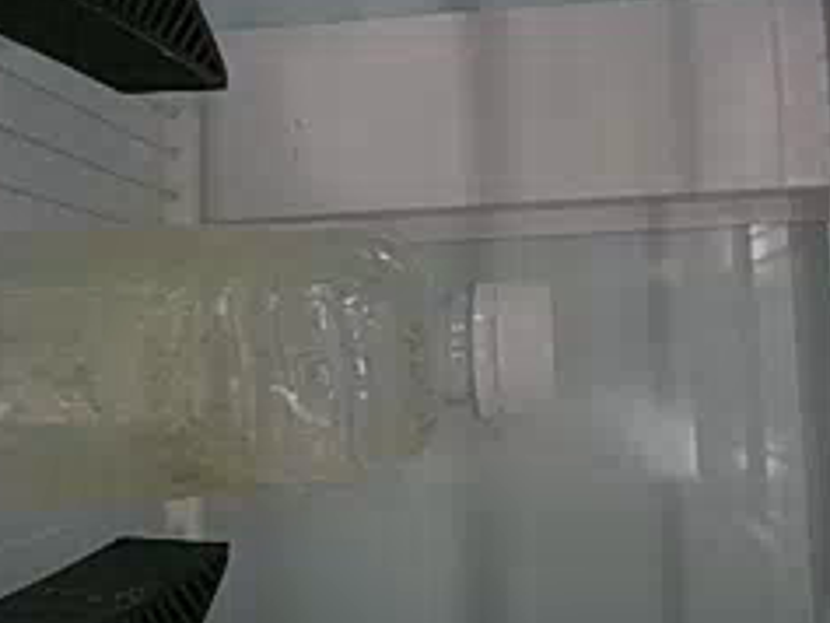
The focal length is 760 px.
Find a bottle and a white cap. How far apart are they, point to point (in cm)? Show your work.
Bottle: at (166, 362), depth ≈ 15.4 cm
White cap: at (513, 306), depth ≈ 16.3 cm
Offset in the image plane ≈ 7.1 cm
Depth offset = 16.3 - 15.4 = 0.9 cm
Distance = sqrt(offset in the image plane^2 + depth offset^2) = sqrt(7.1^2 + 0.9^2) = 7.2 cm
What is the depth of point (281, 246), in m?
0.163
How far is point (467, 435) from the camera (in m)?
0.332
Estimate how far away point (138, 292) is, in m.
0.157
